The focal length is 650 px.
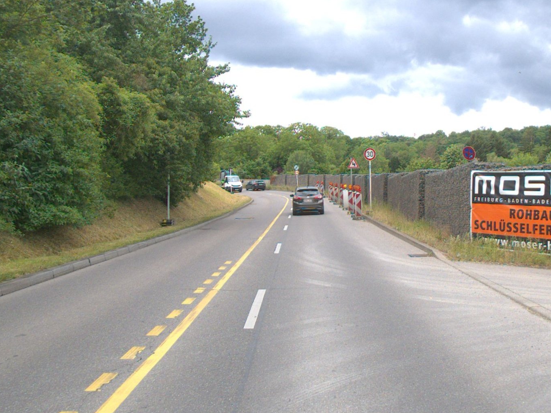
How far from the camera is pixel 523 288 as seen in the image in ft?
32.3

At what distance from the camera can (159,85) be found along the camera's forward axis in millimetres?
27105

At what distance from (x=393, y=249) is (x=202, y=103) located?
14679 millimetres

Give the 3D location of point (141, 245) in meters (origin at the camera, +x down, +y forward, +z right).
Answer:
(0.99, 18.02, -3.63)

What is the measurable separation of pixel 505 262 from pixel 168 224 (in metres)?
17.0

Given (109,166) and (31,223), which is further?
(109,166)

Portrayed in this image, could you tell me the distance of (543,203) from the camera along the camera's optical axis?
1387 centimetres

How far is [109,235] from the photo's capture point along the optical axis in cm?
2043

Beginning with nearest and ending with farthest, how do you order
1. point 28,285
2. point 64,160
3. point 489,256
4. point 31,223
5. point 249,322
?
point 249,322, point 28,285, point 489,256, point 31,223, point 64,160

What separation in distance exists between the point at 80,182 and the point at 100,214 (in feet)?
12.0

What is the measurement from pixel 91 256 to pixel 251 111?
64.0 ft

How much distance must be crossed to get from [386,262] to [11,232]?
7787mm

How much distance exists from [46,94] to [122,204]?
10.4 m

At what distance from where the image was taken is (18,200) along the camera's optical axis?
14.2 meters

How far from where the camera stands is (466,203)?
16125mm

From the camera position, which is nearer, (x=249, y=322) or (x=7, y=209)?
(x=249, y=322)

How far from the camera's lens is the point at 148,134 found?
23.7 m

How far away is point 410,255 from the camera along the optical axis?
15.1 m

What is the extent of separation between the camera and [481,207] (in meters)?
15.3

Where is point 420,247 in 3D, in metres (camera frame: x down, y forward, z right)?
(1.01, 16.80, 3.75)

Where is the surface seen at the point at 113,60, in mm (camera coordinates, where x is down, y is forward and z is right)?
(-5389, 25662, -6246)

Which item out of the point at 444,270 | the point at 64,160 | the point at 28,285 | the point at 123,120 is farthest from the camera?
the point at 123,120

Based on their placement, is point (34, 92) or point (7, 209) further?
point (34, 92)
